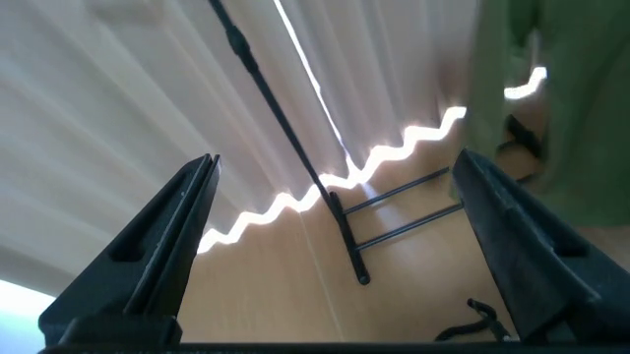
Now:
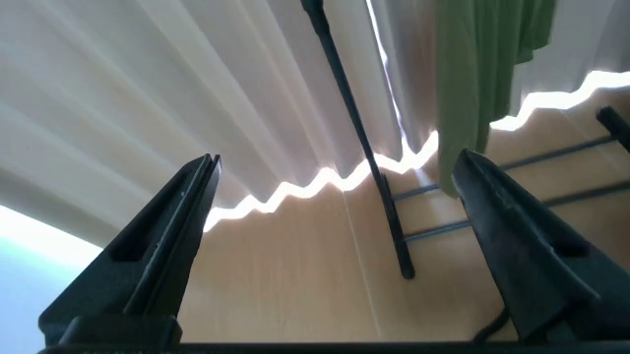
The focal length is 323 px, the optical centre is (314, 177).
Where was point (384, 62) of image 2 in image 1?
[318, 93]
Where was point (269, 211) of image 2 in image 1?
[232, 242]
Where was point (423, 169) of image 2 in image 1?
[369, 183]
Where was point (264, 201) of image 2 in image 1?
[226, 232]
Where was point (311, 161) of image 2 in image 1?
[267, 189]
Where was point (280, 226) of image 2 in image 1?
[243, 255]
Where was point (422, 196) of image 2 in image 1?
[369, 207]
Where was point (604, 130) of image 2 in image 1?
[510, 134]
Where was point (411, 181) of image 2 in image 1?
[360, 195]
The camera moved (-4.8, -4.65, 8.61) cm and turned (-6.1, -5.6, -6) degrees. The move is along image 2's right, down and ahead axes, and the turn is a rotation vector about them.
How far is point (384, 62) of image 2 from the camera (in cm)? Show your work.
Same point in image 1: (318, 93)
Lens distortion: small
Without the rotation = (318, 93) rotated by (6.1, 5.6, 6) degrees = (361, 57)
Disparity in x = 361 - 384 = -23 px
Pixels from centre = 361 - 314 = 47 px
Depth = (focal length · move right - pixels from centre · move ahead) / disparity = (323 · (-4.8) - 47 · 8.61) / (-23) = (-1550.4 - 404.67) / (-23) = -1955.07 / (-23) = 85.0 cm
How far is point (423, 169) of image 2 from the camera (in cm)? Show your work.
Same point in image 1: (369, 183)
Lens distortion: small
Without the rotation = (369, 183) rotated by (6.1, 5.6, 6) degrees = (403, 156)
Disparity in x = 403 - 423 = -20 px
Pixels from centre = 403 - 314 = 89 px
Depth = (focal length · move right - pixels from centre · move ahead) / disparity = (323 · (-4.8) - 89 · 8.61) / (-20) = (-1550.4 - 766.29) / (-20) = -2316.69 / (-20) = 115.8 cm
